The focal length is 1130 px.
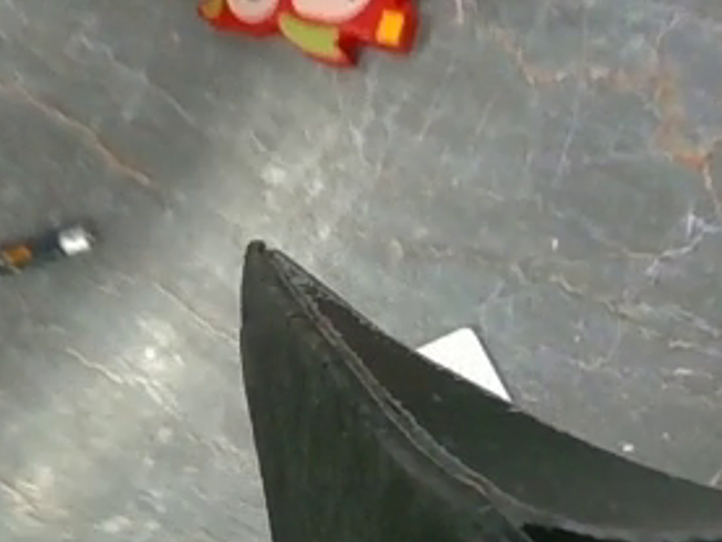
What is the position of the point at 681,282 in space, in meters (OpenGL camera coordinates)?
(0.090, -0.002, -0.367)

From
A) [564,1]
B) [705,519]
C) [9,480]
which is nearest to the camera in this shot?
[705,519]

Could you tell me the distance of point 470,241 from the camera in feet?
1.235

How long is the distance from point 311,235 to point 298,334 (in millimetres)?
270

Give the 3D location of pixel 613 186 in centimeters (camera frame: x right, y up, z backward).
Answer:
(7.3, 2.7, -37.0)

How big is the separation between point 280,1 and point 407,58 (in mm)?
46

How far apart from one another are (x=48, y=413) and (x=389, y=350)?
313 mm

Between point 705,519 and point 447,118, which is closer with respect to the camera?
point 705,519

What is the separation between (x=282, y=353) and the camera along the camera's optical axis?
0.123 metres

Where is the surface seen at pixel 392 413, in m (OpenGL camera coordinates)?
(0.002, -0.011, -0.094)

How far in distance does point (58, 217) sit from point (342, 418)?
0.322 metres

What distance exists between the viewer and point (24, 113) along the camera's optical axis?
402 mm

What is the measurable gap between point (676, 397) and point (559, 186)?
69mm

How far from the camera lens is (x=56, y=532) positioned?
398mm

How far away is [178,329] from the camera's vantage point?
39.2 centimetres

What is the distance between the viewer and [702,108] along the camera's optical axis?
1.202 feet

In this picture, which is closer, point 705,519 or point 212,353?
point 705,519

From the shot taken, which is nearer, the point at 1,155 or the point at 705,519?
the point at 705,519

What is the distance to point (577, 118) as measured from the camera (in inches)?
14.63

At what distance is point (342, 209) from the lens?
0.383 meters

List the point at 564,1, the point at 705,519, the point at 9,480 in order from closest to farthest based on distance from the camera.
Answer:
the point at 705,519
the point at 564,1
the point at 9,480

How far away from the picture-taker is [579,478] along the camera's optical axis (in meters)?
0.082

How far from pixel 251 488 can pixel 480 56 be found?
0.160 m
